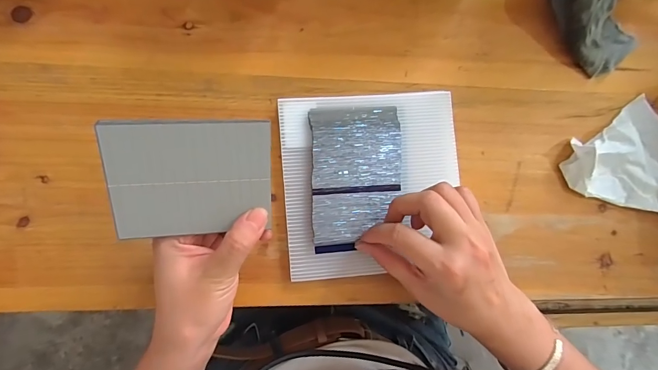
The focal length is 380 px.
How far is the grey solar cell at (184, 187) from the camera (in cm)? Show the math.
Opposite edges: (104, 177), (270, 177)
Real size ≈ 10.9 cm
Apparent size = 270 - 104 = 166 px
Depth = focal length × real size / apparent size = 380 × 10.9 / 166 = 25.0 cm
